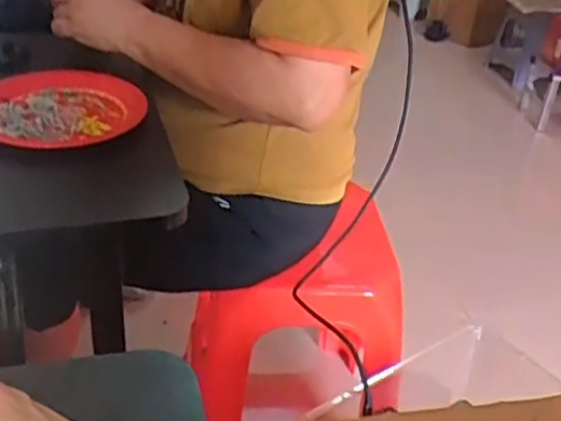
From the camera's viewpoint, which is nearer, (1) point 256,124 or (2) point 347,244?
(1) point 256,124

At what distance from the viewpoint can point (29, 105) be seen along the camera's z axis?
0.71 meters

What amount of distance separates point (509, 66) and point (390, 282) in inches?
74.57

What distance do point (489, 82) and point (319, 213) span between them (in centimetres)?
206.7

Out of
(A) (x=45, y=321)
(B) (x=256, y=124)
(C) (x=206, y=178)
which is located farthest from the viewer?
(A) (x=45, y=321)

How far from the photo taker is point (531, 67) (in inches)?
102.77

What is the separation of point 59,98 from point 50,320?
41.0cm

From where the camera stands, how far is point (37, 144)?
644 mm

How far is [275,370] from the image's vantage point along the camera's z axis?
4.501 feet

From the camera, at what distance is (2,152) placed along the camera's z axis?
2.114 ft

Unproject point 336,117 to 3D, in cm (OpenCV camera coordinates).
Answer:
(6.2, -10.4, 78.9)

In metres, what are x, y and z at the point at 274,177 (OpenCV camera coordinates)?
(-0.007, -0.039, 0.831)

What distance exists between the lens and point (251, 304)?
3.509ft

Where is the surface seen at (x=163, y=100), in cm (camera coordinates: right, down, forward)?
(-13.5, -12.7, 81.3)

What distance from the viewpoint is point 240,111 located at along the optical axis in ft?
2.50

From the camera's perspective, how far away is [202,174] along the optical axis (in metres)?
0.85

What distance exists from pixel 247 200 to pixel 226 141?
3.10 inches

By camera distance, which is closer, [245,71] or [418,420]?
[418,420]

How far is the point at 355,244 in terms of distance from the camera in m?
1.05

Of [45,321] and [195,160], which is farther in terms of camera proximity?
[45,321]

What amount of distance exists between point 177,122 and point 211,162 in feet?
0.20

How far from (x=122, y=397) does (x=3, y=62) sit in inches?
20.43

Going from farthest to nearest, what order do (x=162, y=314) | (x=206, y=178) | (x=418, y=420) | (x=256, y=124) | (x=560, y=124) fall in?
(x=560, y=124), (x=162, y=314), (x=206, y=178), (x=256, y=124), (x=418, y=420)
